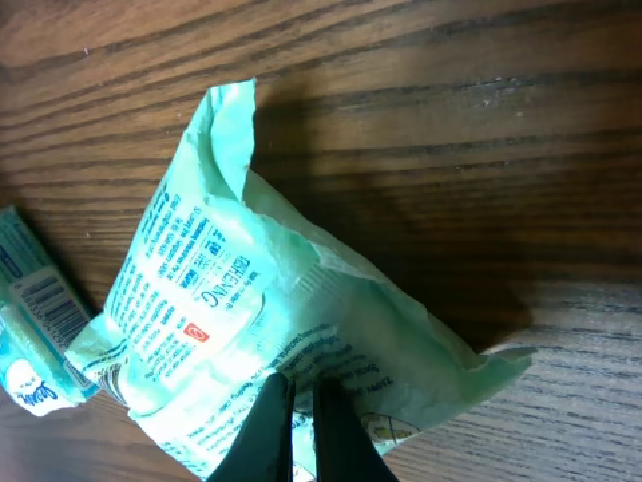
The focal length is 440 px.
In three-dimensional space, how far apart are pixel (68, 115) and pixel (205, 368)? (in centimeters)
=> About 8.7 cm.
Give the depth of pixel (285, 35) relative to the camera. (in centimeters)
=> About 8.6 cm.
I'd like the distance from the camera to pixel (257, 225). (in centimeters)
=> About 7.9 cm.
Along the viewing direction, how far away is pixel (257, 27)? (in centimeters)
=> About 8.8 cm.
